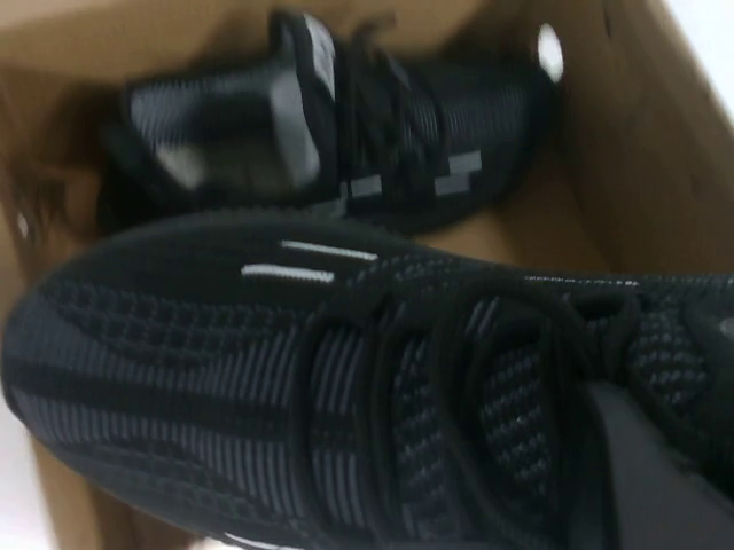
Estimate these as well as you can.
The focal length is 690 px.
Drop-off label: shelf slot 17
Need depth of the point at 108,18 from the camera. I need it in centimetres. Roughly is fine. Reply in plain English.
The point at 108,18 lies at roughly 28 cm from the camera.
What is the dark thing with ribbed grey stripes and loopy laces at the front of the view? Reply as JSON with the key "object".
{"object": "sneaker"}
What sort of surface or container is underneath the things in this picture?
They are in and above an open brown cardboard box.
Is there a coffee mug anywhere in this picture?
No, there is no coffee mug in view.
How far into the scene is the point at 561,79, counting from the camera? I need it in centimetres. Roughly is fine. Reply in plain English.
Measured from the camera, the point at 561,79 is 41 cm away.
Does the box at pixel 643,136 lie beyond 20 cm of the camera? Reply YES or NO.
YES.
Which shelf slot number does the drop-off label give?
The drop-off label gives shelf slot 17.
